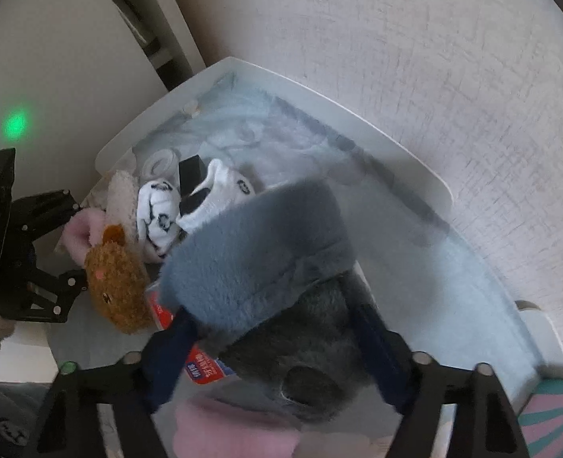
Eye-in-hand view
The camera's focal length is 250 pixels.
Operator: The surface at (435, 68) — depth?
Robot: 8.2 cm
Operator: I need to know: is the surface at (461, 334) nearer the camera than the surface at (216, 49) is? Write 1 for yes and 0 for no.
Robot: 1
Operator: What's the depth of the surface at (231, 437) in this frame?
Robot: 9.8 cm
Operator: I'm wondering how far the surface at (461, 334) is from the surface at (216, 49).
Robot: 36.3 cm
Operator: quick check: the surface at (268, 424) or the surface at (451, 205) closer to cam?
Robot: the surface at (268, 424)
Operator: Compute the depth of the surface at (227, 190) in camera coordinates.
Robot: 15.1 cm
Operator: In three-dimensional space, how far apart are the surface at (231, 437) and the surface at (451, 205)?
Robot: 19.8 cm
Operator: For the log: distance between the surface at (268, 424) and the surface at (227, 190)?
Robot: 14.1 cm
